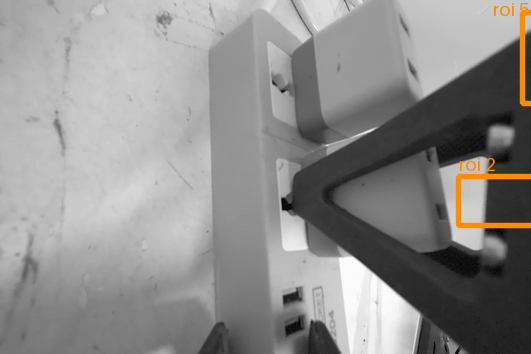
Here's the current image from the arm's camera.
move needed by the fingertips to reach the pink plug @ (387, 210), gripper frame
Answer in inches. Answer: 1.5 inches to the right / 1.7 inches up / 0.5 inches forward
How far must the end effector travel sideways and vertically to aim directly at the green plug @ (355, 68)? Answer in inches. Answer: 1.3 inches to the right / 3.2 inches up
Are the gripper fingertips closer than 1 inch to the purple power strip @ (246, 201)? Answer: no
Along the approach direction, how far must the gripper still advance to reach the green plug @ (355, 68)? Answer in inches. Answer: 1.6 inches
